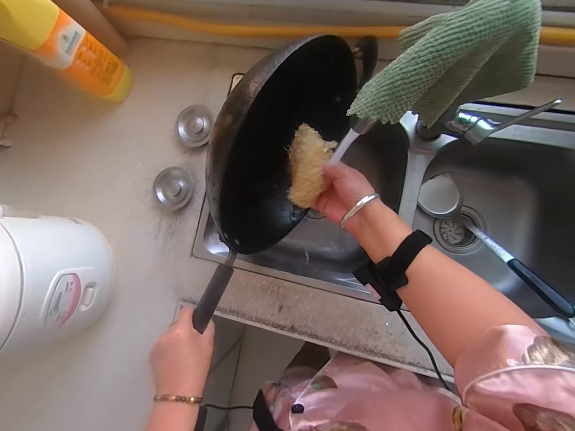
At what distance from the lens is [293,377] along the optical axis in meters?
0.612

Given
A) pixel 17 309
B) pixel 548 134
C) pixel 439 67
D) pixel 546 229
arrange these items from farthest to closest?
pixel 546 229
pixel 548 134
pixel 17 309
pixel 439 67

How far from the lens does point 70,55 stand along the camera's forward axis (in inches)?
17.19

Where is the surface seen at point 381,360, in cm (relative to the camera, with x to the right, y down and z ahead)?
(15.9, 24.4, 44.5)

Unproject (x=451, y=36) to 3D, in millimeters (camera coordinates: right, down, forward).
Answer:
(117, -128, 189)

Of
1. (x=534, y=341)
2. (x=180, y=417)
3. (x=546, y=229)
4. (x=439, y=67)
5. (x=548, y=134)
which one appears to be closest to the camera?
(x=439, y=67)

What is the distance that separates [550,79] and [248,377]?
1.260 m

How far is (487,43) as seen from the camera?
7.86 inches

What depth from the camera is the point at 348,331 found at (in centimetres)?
45.9

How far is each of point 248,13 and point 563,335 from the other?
750mm

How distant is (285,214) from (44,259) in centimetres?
39.7

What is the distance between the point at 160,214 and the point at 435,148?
1.783 feet

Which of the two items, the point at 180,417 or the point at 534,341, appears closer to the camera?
the point at 534,341

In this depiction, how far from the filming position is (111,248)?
53.2 centimetres

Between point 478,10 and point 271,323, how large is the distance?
0.478 meters

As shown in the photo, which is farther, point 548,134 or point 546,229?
point 546,229

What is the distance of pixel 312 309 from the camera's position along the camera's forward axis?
0.472 m

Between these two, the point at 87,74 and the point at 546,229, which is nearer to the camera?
the point at 87,74

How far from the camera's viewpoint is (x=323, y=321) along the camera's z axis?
0.466 metres

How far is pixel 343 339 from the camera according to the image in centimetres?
45.9

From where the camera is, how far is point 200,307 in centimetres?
38.2

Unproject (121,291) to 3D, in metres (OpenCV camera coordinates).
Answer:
(-0.329, 0.151, 0.525)

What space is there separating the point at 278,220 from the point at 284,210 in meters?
0.049
